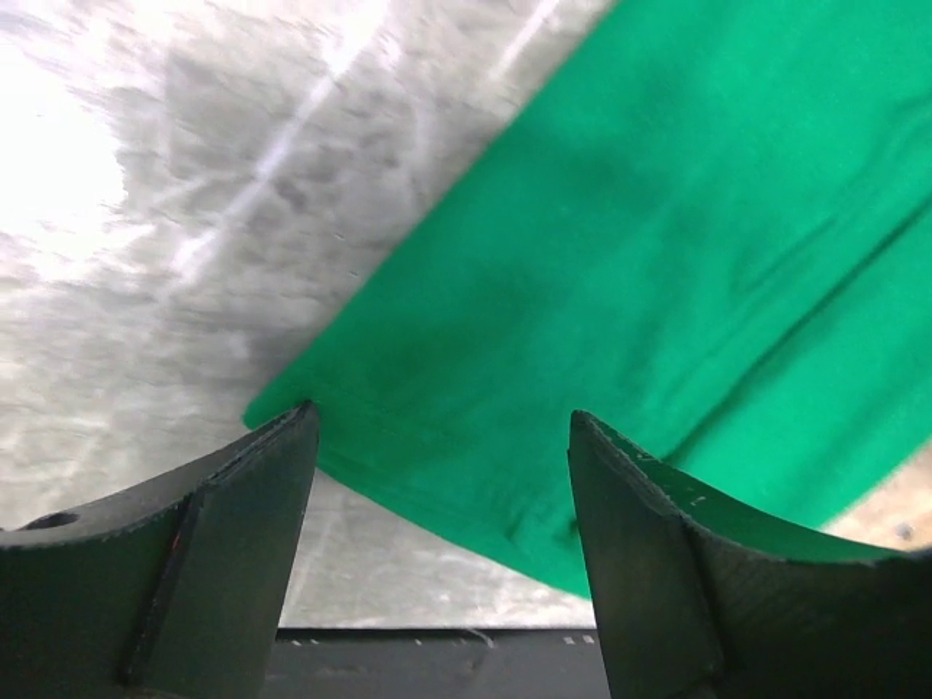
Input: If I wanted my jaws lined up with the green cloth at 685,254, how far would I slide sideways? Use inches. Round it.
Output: right 3 inches
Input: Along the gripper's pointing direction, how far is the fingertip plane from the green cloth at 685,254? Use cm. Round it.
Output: about 5 centimeters
